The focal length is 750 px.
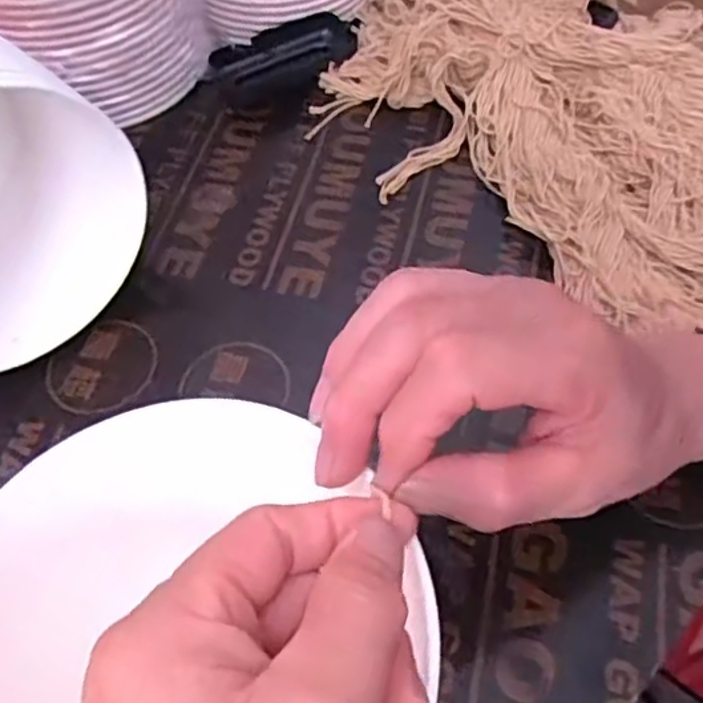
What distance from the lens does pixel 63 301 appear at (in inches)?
18.17

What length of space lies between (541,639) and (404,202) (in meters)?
0.285

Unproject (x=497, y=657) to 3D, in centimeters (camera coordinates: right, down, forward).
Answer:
(6.8, 14.2, 35.6)

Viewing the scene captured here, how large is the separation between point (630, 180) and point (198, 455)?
13.56 inches

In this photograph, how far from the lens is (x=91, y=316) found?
1.527 feet

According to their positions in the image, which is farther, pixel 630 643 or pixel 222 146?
pixel 222 146

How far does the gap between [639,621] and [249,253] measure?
31.3cm

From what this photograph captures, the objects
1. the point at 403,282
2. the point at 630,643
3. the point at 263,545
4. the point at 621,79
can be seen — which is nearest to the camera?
the point at 263,545

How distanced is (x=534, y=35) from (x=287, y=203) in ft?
0.685

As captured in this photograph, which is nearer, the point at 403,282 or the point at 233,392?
the point at 403,282

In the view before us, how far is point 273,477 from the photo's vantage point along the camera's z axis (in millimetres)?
282

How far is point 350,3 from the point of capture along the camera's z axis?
0.599 m

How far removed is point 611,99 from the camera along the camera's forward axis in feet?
1.625

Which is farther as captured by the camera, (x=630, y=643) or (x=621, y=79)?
(x=621, y=79)

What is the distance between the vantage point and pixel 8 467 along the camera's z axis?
431 millimetres

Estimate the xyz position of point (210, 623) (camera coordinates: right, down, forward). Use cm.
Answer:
(-3.3, 6.3, 18.4)

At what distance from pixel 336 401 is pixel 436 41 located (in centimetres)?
36.7

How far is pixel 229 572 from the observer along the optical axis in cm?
20.1

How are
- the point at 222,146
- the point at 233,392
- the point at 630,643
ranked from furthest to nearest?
1. the point at 222,146
2. the point at 233,392
3. the point at 630,643

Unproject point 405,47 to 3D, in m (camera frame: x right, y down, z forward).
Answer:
(0.039, -0.221, 0.533)

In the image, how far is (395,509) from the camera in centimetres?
24.4

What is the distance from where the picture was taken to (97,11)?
49.6cm

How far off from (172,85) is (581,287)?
0.340 metres
